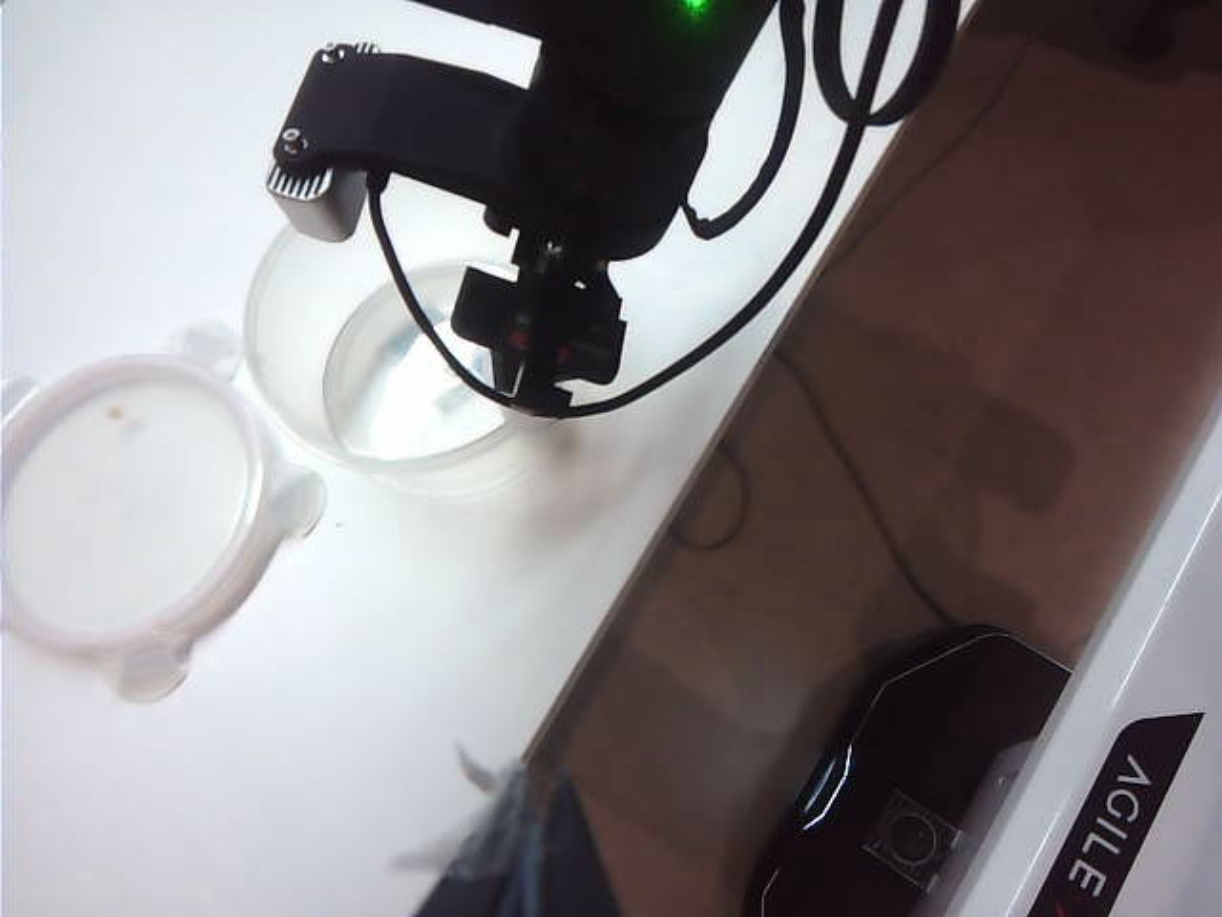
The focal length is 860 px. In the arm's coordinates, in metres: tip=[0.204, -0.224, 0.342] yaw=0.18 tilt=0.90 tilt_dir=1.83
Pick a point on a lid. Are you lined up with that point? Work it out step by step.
Lid: pixel (126, 507)
Where the gripper would land if lowered straight down: (693, 815)
Error right in the picture: about -0.280 m
Error up in the picture: about 0.142 m
Picture right, in the arm's axes = (cos(yaw), sin(yaw)) = (cos(0.18), sin(0.18)) = (0.984, 0.179)
Picture up, in the arm's axes = (-sin(yaw), cos(yaw)) = (-0.179, 0.984)
Move = error right * picture right + error up * picture up = -0.280 * (0.984, 0.179) + 0.142 * (-0.179, 0.984) = (-0.301, 0.090) m
Goal = tip + move = (0.204, -0.224) + (-0.301, 0.090) = (-0.097, -0.134) m
Distance to move = sqrt((-0.301)^2 + 0.090^2) = 0.314 m
Lined up (within 0.02 m)? 0.314 >= 0.02, so no
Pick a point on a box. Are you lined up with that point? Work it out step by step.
Box: pixel (390, 394)
Where the gripper would land if lowered straight down: (693, 815)
Error right in the picture: about -0.148 m
Error up in the picture: about 0.205 m
Picture right, in the arm's axes = (cos(yaw), sin(yaw)) = (cos(0.18), sin(0.18)) = (0.984, 0.179)
Picture up, in the arm's axes = (-sin(yaw), cos(yaw)) = (-0.179, 0.984)
Move = error right * picture right + error up * picture up = -0.148 * (0.984, 0.179) + 0.205 * (-0.179, 0.984) = (-0.182, 0.175) m
Goal = tip + move = (0.204, -0.224) + (-0.182, 0.175) = (0.022, -0.049) m
Distance to move = sqrt((-0.182)^2 + 0.175^2) = 0.252 m
Lined up (within 0.02 m)? 0.252 >= 0.02, so no
